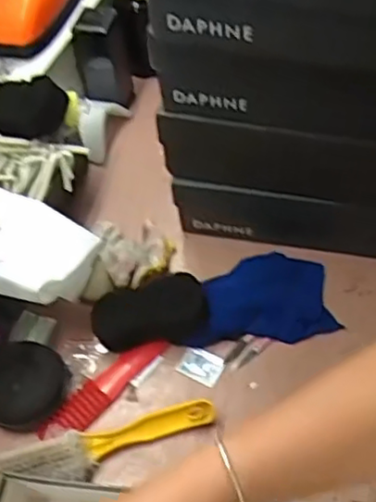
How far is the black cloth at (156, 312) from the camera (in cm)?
70.6
